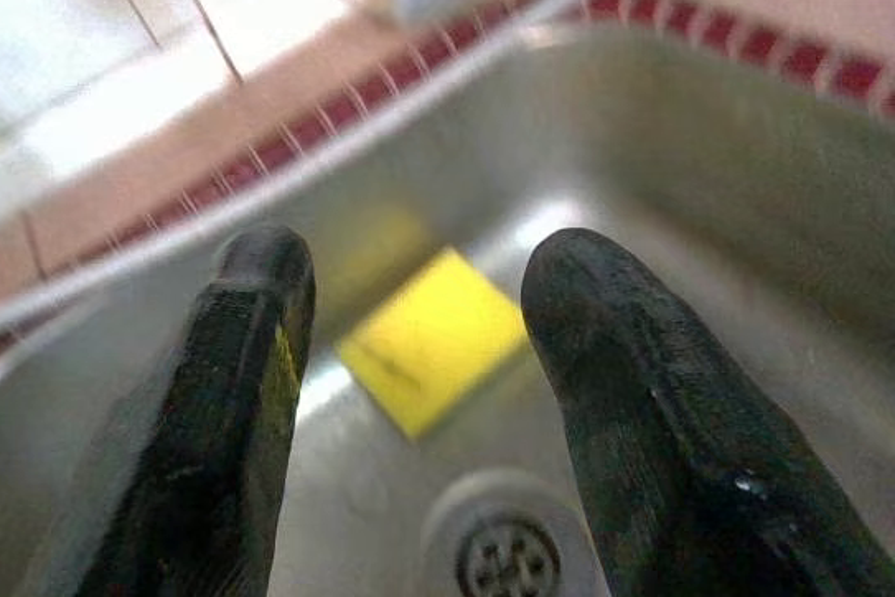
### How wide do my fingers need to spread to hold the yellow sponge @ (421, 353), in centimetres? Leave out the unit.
9.3

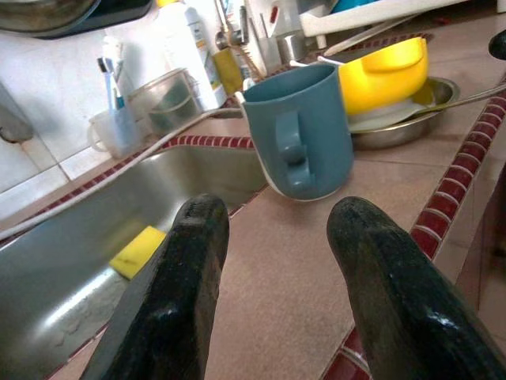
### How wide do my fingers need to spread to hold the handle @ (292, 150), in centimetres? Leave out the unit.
1.8

